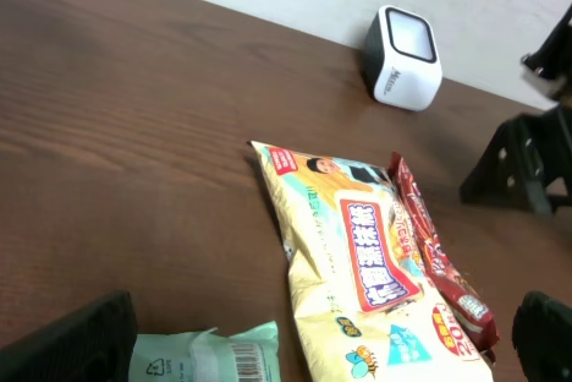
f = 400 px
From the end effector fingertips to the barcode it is 13.3 cm.
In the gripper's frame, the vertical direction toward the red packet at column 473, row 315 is down.
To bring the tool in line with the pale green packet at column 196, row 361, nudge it left.
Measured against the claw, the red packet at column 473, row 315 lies right.
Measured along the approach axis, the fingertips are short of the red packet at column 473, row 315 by 13.3 cm.
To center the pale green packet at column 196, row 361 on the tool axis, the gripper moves 6.1 cm left and 9.5 cm down.
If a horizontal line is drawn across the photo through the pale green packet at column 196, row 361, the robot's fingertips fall above it.
